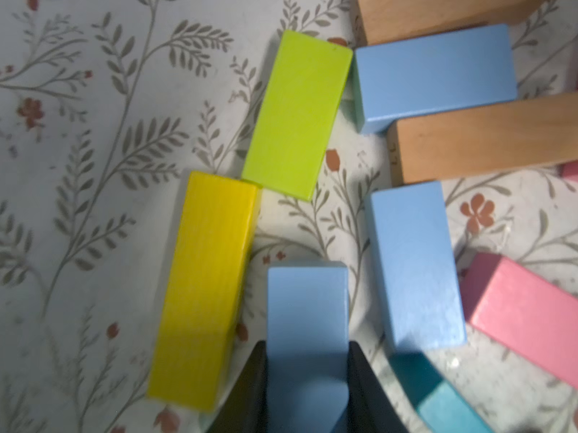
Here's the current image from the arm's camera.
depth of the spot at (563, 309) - 0.086 meters
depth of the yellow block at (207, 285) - 0.102 meters
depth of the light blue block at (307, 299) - 0.077 meters
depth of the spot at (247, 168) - 0.100 meters
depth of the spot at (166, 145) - 0.119 meters
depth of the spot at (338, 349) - 0.077 meters
